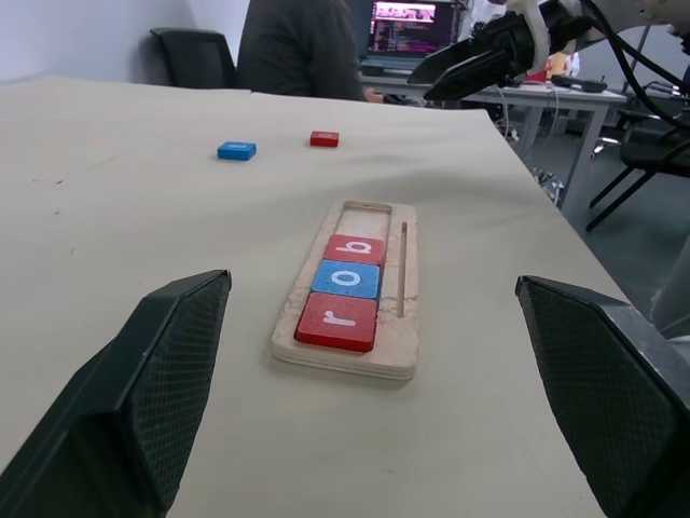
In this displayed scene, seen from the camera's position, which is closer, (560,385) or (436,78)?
(560,385)

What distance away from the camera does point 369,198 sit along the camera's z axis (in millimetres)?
327

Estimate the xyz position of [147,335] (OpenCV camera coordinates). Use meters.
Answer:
(-0.031, 0.012, 0.066)

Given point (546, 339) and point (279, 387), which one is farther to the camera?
point (279, 387)

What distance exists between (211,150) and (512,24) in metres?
0.285

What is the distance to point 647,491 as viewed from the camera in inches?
2.38

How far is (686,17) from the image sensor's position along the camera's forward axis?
0.291m

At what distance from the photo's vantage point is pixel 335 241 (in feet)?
0.766

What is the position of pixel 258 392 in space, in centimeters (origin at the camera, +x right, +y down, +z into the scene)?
(-3.1, 4.7, 15.1)

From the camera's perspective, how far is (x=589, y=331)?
0.073m

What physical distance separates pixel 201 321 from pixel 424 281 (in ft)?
0.531

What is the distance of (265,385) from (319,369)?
0.071ft

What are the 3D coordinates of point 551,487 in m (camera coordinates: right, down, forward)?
(0.057, 0.062, 0.115)

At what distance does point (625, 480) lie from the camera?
64 mm

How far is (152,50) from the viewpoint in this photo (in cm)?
98.6

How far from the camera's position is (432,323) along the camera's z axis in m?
0.196

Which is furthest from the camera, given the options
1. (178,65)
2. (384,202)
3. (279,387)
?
(178,65)

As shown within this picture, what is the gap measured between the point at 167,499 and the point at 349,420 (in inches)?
3.28

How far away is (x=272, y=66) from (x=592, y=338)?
43.40 inches

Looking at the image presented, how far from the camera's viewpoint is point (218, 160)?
38.9 centimetres

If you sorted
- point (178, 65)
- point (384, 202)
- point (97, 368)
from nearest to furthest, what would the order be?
point (97, 368) < point (384, 202) < point (178, 65)

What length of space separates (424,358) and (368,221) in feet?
0.403

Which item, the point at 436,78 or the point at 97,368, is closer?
the point at 97,368
